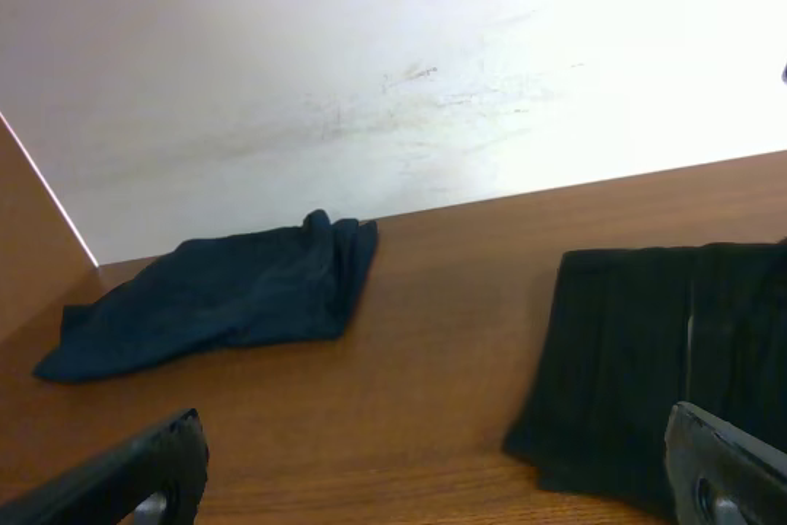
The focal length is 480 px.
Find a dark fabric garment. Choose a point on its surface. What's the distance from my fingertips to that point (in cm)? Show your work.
Where the fingertips would meet: at (435, 431), depth ≈ 9.5 cm
Dark fabric garment: at (254, 289), depth ≈ 47.3 cm
Ahead = object depth - fingertip depth = 47.3 - 9.5 = 37.8 cm
Right of the fingertips ≈ -18.5 cm
Down from the fingertips ≈ -0.8 cm
Straight-line distance = √(ahead² + right² + down²) = √(37.8² + (-18.5)² + (-0.8)²) = 42.1 cm
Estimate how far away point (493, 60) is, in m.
0.546
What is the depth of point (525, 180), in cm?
61.6
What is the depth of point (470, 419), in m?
0.318
